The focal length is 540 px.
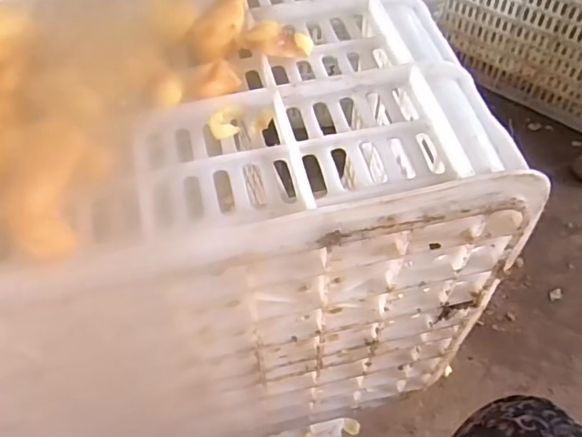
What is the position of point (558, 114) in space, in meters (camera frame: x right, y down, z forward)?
(0.536, -0.204, 1.114)

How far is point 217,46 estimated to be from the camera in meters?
0.322

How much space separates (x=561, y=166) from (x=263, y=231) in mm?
947

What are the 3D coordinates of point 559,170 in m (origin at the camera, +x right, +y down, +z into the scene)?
(0.512, -0.087, 1.054)

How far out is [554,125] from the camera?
111.5 cm

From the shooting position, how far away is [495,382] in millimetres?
817

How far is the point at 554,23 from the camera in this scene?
1.016m

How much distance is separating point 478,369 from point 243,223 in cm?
67.8

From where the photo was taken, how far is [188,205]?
0.275 m

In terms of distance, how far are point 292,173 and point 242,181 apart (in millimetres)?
27

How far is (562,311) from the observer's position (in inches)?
34.96

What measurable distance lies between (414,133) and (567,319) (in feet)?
2.375

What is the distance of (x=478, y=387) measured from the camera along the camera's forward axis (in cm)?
82.2

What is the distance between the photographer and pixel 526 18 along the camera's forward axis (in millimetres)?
1044

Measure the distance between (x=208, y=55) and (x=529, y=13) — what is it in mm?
912

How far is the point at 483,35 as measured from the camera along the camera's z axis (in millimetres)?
1128

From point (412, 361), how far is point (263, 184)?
238 mm

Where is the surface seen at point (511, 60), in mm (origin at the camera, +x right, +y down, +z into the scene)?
(440, -313, 1116)
